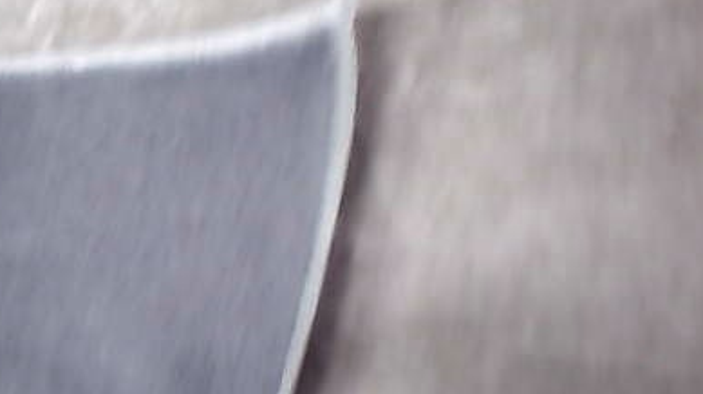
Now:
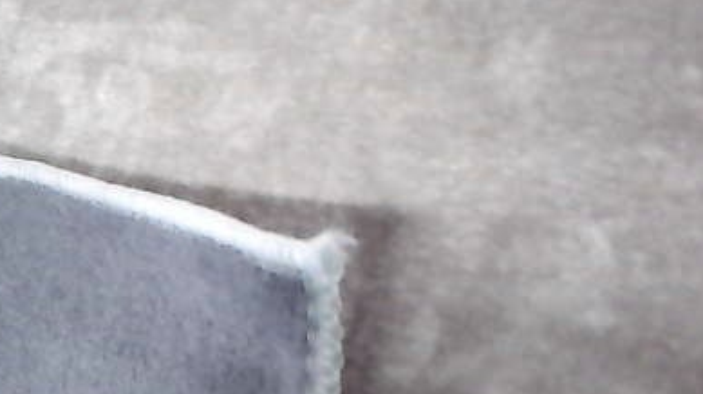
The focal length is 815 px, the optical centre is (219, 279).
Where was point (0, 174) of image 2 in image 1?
[78, 65]
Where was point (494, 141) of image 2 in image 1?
out of view
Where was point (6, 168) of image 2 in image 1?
[81, 63]
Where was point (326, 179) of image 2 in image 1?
[333, 3]
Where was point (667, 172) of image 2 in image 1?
out of view
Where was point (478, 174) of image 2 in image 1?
out of view
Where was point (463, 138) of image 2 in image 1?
out of view
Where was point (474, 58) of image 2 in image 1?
out of view
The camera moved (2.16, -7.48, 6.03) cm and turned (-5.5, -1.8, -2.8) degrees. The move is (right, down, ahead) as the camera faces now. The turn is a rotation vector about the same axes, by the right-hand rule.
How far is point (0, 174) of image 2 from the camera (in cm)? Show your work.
Same point in image 1: (78, 65)
Lens distortion: small
Corrected for the turn = (78, 65) rotated by (5.5, 1.8, 2.8) degrees = (113, -26)
Shift in y = -26 - 174 = -200 px
Pixels from centre = -26 - 279 = -305 px
Depth = (focal length * move down - pixels from centre * move ahead) / shift = (815 * (-7.48) - (-305) * 6.03) / (-200) = (-6096.2 - (-1839.15)) / (-200) = -4257.05 / (-200) = 21.3 cm
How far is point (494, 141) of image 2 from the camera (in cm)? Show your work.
Same point in image 1: out of view, so can't triangulate
Depth ~ 13.1 cm
